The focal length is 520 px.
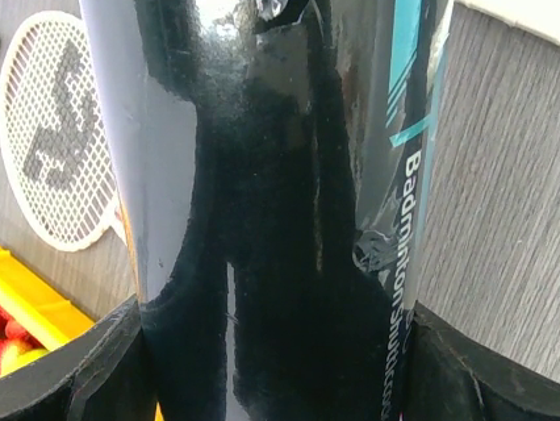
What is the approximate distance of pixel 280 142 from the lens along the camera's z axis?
7.6 centimetres

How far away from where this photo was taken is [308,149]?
3.02 inches

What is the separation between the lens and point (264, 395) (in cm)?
9.9

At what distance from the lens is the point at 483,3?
0.242 m

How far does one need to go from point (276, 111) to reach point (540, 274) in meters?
0.212

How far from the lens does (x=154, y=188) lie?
0.086 m

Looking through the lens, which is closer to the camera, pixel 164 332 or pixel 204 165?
pixel 204 165

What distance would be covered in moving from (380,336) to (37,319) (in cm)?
39.1

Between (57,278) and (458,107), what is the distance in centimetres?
40.9

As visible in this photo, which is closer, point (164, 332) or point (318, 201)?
point (318, 201)

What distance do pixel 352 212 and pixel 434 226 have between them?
0.201 meters

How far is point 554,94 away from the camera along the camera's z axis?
0.237m

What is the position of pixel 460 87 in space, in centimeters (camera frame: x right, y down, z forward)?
(9.2, -6.2, 26.4)

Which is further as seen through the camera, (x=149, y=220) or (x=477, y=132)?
(x=477, y=132)

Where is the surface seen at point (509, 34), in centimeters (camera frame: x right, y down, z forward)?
(11.0, -8.4, 25.0)

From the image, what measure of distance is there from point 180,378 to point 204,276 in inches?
1.17

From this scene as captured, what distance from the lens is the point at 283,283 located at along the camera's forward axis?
0.087m

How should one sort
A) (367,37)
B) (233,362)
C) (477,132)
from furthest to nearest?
(477,132) > (233,362) > (367,37)

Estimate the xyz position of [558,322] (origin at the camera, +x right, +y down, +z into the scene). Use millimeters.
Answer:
(130, 53, 235)

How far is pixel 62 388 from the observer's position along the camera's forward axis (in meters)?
0.080

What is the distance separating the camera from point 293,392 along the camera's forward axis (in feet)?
0.323

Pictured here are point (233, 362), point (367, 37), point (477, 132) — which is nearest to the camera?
point (367, 37)

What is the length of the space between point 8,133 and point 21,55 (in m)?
0.081
